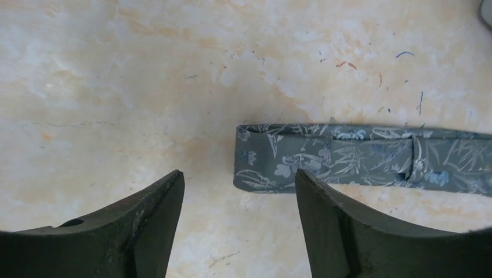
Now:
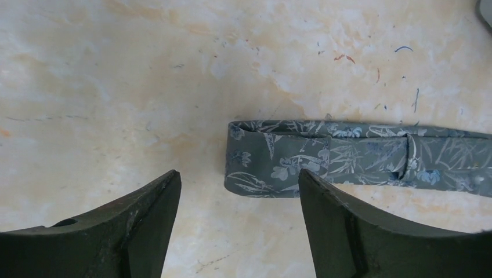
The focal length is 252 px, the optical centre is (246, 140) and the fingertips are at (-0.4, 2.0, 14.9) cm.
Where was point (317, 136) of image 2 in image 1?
[318, 136]
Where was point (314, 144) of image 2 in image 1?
[315, 143]
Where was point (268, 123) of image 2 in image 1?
[274, 127]
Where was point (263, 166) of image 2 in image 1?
[267, 164]
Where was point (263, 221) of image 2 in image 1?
[271, 219]
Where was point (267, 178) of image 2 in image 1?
[271, 175]
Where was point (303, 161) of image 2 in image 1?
[304, 160]
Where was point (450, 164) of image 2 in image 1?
[459, 166]
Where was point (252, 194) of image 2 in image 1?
[257, 190]
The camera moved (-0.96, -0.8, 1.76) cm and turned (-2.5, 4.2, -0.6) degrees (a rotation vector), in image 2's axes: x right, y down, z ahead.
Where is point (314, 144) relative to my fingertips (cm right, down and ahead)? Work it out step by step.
In image 1: (315, 143)
Lens distortion: small
Corrected for the turn = (315, 143) rotated by (2.5, -4.2, 0.6) degrees = (296, 133)
Shift in x = 296 - 314 = -18 px
Pixels from centre = 296 - 246 = 50 px
Depth = (focal length · move right - pixels from centre · move ahead) / shift = (252 · (-0.96) - 50 · 1.76) / (-18) = (-241.92 - 88) / (-18) = -329.92 / (-18) = 18.3 cm
Right of the camera = (x - centre x) · depth / focal length = (314 - 246) · 18.3 / 252 = 4.9 cm
Down from the camera = (y - centre y) · depth / focal length = (144 - 140) · 18.3 / 252 = 0.3 cm
From the fingertips = (right, down, depth) - fingertips = (4.9, 0.3, 18.3) - (-0.4, 2.0, 14.9) = (5.3, -1.7, 3.4) cm
Between the fingers? no
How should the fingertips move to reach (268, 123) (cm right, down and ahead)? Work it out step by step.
In image 1: (274, 127)
Lens distortion: small
Corrected for the turn = (274, 127) rotated by (2.5, -4.2, 0.6) degrees = (256, 116)
Shift in x = 256 - 268 = -12 px
Pixels from centre = 256 - 246 = 10 px
Depth = (focal length · move right - pixels from centre · move ahead) / shift = (252 · (-0.96) - 10 · 1.76) / (-12) = (-241.92 - 17.6) / (-12) = -259.52 / (-12) = 21.6 cm
Right of the camera = (x - centre x) · depth / focal length = (268 - 246) · 21.6 / 252 = 1.9 cm
Down from the camera = (y - centre y) · depth / focal length = (123 - 140) · 21.6 / 252 = -1.5 cm
From the fingertips = (right, down, depth) - fingertips = (1.9, -1.5, 21.6) - (-0.4, 2.0, 14.9) = (2.3, -3.5, 6.7) cm
Between the fingers? no
